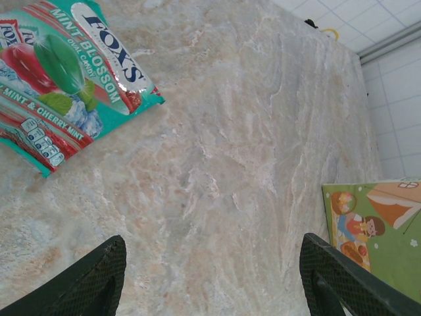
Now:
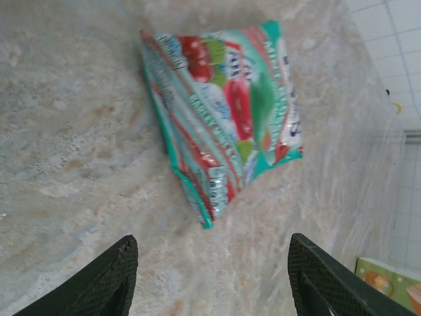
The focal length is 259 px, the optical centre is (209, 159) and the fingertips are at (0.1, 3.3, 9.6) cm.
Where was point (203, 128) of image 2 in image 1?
out of view
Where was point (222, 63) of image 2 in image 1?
out of view
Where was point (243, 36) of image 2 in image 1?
[21, 12]
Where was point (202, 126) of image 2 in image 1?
out of view
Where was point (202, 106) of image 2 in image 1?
out of view
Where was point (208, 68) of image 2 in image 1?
out of view
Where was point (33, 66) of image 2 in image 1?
out of view
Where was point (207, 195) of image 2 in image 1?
[34, 148]
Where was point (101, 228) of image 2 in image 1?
out of view
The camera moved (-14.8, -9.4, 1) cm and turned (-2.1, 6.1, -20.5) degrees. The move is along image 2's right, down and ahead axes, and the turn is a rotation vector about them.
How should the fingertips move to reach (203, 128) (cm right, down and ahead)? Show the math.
Match in image 1: out of view, so can't triangulate
Depth ≈ 16.1 cm
Right of the camera = (x − centre x) × depth ÷ focal length = (203 − 209) × 16.1 ÷ 259 = -0.4 cm
Down from the camera = (y − centre y) × depth ÷ focal length = (128 − 159) × 16.1 ÷ 259 = -1.9 cm
Offset = (right, down, depth) − fingertips = (-0.4, -1.9, 16.1) − (0.1, 3.3, 9.6) = (-0.5, -5.2, 6.5) cm
Would closing now pinch that exact spot? no
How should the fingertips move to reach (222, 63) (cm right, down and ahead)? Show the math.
Match in image 1: out of view, so can't triangulate
Depth ≈ 16.4 cm
Right of the camera = (x − centre x) × depth ÷ focal length = (222 − 209) × 16.4 ÷ 259 = 0.8 cm
Down from the camera = (y − centre y) × depth ÷ focal length = (63 − 159) × 16.4 ÷ 259 = -6.1 cm
Offset = (right, down, depth) − fingertips = (0.8, -6.1, 16.4) − (0.1, 3.3, 9.6) = (0.7, -9.4, 6.8) cm
Would closing now pinch that exact spot? no
